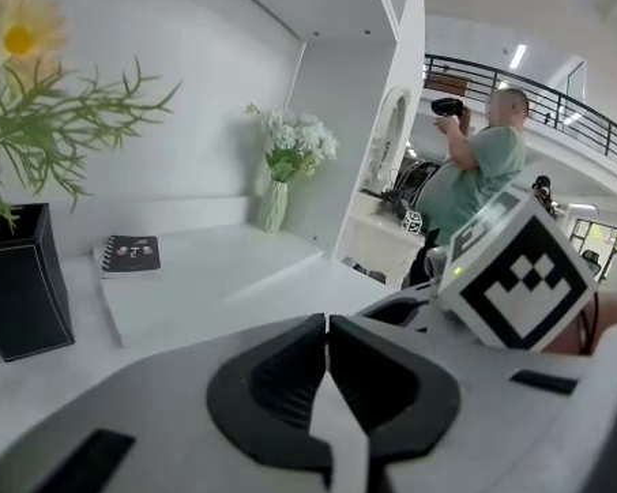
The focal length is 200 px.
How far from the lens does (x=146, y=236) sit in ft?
1.07

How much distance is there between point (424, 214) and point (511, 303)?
1.03 metres

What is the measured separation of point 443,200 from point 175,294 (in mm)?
1059

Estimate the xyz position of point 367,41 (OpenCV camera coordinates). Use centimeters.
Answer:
(12.0, -44.0, 30.2)

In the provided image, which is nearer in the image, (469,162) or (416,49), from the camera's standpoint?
(469,162)

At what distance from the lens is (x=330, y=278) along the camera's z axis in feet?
1.37

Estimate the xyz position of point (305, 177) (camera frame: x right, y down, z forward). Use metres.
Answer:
(-0.008, -0.163, 0.469)

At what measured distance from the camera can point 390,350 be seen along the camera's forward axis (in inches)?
2.75

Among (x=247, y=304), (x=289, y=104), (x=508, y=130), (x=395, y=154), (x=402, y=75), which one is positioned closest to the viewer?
(x=247, y=304)

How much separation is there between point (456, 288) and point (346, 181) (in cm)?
37.8

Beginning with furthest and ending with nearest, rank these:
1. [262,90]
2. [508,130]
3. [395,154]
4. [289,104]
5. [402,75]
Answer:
[395,154], [402,75], [508,130], [289,104], [262,90]

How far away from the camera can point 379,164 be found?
1116mm

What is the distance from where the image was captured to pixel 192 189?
15.21 inches

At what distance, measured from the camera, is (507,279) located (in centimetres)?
6.8

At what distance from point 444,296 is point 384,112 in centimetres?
123.3

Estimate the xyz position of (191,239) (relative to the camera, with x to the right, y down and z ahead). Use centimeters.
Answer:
(-22.4, -0.9, 37.1)

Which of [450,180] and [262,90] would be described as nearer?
[262,90]

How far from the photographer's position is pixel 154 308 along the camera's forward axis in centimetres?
21.7

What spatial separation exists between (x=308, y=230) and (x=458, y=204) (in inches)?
30.68

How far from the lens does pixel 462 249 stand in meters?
0.10

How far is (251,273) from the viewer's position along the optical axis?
1.117 ft

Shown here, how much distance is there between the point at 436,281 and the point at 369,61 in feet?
1.49

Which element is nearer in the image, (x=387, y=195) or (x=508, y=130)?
(x=508, y=130)
